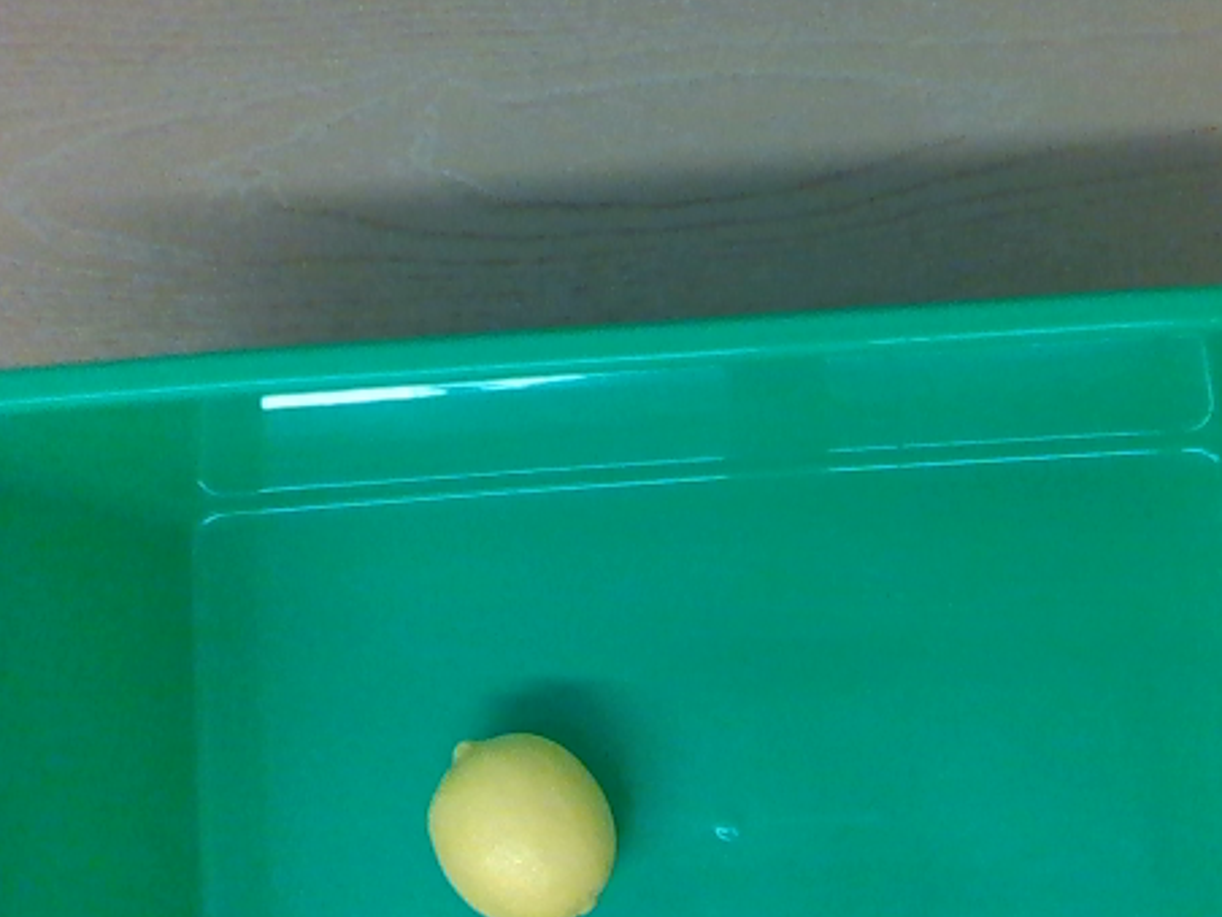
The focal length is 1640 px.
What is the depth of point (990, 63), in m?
0.558
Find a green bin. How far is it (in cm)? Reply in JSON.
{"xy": [685, 344], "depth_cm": 42.2}
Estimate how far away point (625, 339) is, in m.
0.424
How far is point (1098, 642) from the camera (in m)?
0.538
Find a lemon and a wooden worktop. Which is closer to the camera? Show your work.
Lemon: pixel (523, 834), depth ~ 48.8 cm
Wooden worktop: pixel (739, 6), depth ~ 56.2 cm
Depths: 48.8 < 56.2
Closer to the camera: lemon
